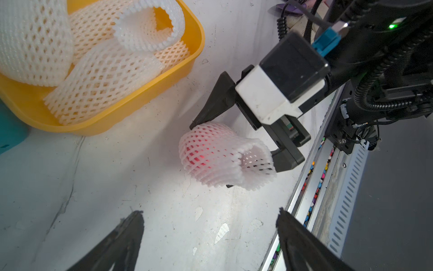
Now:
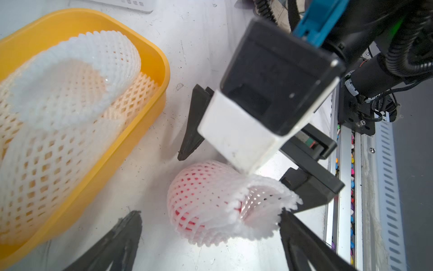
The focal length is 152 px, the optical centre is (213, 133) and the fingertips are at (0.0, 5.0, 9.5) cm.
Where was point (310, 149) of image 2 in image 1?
[288, 130]
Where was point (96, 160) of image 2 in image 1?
[139, 86]
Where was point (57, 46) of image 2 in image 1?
out of view
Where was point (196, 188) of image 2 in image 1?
[210, 137]
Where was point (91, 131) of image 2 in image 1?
[145, 62]
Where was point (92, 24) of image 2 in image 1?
out of view
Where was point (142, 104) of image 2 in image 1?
[175, 63]
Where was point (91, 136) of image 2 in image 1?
[144, 66]
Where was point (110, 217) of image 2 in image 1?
[130, 138]
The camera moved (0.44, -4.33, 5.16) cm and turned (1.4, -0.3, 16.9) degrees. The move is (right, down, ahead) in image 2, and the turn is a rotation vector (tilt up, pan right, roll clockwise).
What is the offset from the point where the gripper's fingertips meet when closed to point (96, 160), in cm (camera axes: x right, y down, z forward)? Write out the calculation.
In image 1: (139, 86)
Lens distortion: small, but non-square pixels can throw off triangulation
Depth by eye ≈ 13.6 cm
Right of the camera ≈ -10.4 cm
Down from the camera ≈ 2.2 cm
From the fingertips = (right, down, depth) - fingertips = (-10.4, 2.2, 13.6) - (0.0, 5.0, 9.5) = (-10.4, -2.8, 4.1) cm
Between the fingers? no
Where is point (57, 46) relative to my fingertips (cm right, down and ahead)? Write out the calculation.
In image 1: out of view, so can't triangulate
Depth by eye ≈ 8.3 cm
Right of the camera ≈ -8.5 cm
Down from the camera ≈ -4.5 cm
From the fingertips = (right, down, depth) - fingertips = (-8.5, -4.5, 8.3) - (0.0, 5.0, 9.5) = (-8.5, -9.5, -1.2) cm
Between the fingers? no
